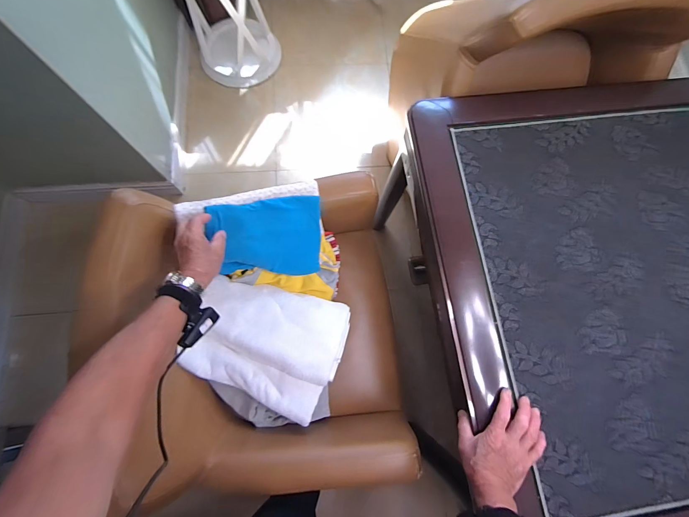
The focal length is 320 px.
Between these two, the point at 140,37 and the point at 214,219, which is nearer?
the point at 214,219

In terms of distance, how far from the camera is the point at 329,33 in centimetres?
191.1

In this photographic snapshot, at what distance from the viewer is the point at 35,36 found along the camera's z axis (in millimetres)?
840

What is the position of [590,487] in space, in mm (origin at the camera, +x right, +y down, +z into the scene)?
(426, 397, 548)

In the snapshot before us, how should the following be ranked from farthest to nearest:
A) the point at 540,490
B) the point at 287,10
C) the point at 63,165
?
1. the point at 287,10
2. the point at 63,165
3. the point at 540,490

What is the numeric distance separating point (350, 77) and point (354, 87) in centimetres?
6.8

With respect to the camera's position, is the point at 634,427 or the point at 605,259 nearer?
the point at 634,427

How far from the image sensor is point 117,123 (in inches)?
44.21

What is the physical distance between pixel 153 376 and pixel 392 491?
1099mm

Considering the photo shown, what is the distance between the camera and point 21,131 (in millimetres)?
1003

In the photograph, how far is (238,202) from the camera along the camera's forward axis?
2.266ft

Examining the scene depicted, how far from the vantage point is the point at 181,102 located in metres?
1.539

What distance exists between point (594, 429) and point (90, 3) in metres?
1.752

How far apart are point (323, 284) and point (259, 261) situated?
0.181 meters

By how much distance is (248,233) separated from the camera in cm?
72.3

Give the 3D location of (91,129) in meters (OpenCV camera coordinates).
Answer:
(-0.931, -0.473, 1.169)

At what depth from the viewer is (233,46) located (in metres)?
1.697

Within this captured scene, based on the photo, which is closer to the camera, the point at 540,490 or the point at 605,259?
the point at 540,490

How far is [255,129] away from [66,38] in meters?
0.716

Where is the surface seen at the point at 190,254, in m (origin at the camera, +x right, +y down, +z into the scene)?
(-0.258, -0.006, 0.531)

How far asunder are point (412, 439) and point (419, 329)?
68.5 cm

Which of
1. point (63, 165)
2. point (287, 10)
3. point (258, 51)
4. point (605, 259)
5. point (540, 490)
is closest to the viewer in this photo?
point (540, 490)

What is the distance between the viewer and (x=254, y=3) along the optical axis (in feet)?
5.026
